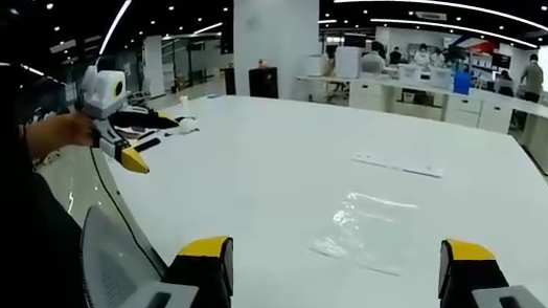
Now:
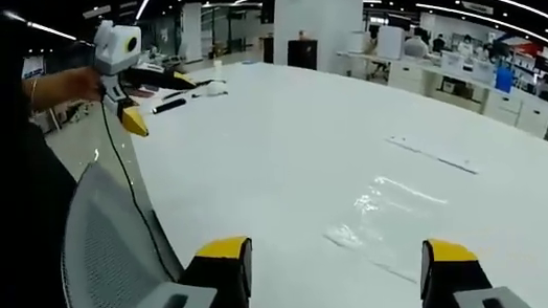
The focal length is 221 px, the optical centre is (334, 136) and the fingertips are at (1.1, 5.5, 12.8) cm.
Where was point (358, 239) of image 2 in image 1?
[341, 248]
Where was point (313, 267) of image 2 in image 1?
[306, 277]
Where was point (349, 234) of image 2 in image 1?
[332, 245]
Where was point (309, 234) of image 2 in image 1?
[294, 249]
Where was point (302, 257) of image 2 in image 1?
[295, 269]
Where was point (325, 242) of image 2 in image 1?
[311, 254]
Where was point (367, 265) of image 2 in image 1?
[355, 269]
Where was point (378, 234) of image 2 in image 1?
[358, 242]
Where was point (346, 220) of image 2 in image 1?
[328, 233]
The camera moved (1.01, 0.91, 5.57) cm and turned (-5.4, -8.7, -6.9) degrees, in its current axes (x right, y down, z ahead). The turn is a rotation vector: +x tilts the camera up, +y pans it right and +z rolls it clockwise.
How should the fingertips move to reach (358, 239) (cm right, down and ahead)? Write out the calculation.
Match in image 1: (341, 248)
Lens distortion: too large to triangulate
Depth by eye ≈ 32.5 cm
Right of the camera ≈ 3.8 cm
Down from the camera ≈ 16.4 cm
Offset = (right, down, depth) - fingertips = (3.8, 16.4, 32.5) - (1.1, 5.5, 12.8) = (2.7, 10.9, 19.7) cm
Between the fingers? no
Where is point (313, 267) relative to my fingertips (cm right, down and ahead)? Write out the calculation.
Match in image 1: (306, 277)
Lens distortion: too large to triangulate
Depth by eye ≈ 27.3 cm
Right of the camera ≈ -3.0 cm
Down from the camera ≈ 18.6 cm
Offset = (right, down, depth) - fingertips = (-3.0, 18.6, 27.3) - (1.1, 5.5, 12.8) = (-4.1, 13.1, 14.5) cm
Between the fingers? no
